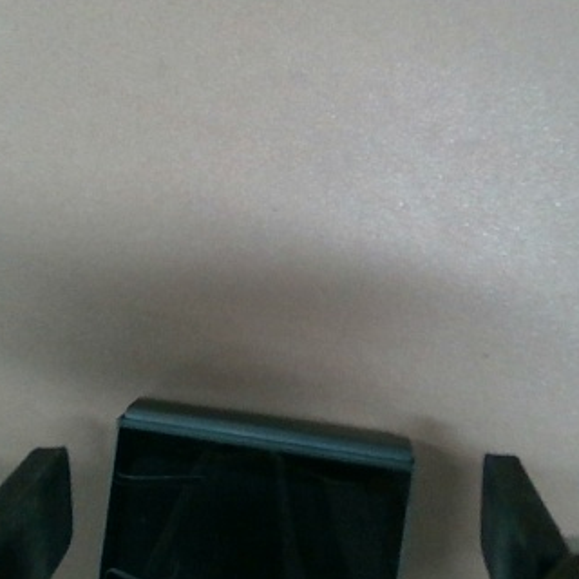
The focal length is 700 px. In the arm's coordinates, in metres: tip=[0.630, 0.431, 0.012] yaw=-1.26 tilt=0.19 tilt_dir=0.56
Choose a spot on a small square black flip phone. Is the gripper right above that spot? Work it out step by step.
Small square black flip phone: pixel (261, 512)
Going straight down, the gripper lands at: (283, 465)
Offset right in the image ≈ -0.006 m
Offset up in the image ≈ -0.011 m
Image right, in the arm's axes = (cos(yaw), sin(yaw)) = (cos(-1.26), sin(-1.26)) = (0.306, -0.952)
Image up, in the arm's axes = (-sin(yaw), cos(yaw)) = (0.952, 0.306)
Move = offset right × image right + offset up × image up = -0.006 × (0.306, -0.952) + (-0.011) × (0.952, 0.306) = (-0.012, 0.002) m
New position = tip + move = (0.630, 0.431) + (-0.012, 0.002) = (0.618, 0.433) m
Length of the move = √((-0.012)² + 0.002²) = 0.012 m
Lined up (within 0.02 m)? 0.012 < 0.02, so yes
